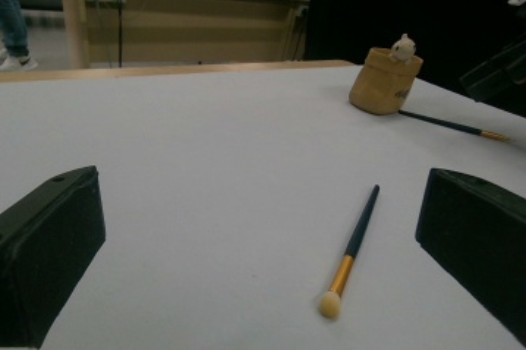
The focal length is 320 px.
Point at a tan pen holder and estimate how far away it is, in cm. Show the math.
Position in the image: (383, 82)
Endpoints: (370, 111), (394, 60)
Apparent span = √((394 − 370)² + (111 − 60)²) = 56 px
Real span ≈ 7.2 cm
Distance = focal length × real span / apparent span = 320 × 7.2 / 56 = 41.1 cm
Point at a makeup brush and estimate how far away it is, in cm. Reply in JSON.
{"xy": [331, 298], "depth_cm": 17.7}
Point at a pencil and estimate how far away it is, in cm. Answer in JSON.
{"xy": [488, 133], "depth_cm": 43.8}
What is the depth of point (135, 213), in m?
0.222
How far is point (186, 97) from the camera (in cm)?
40.8
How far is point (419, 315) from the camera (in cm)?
18.5
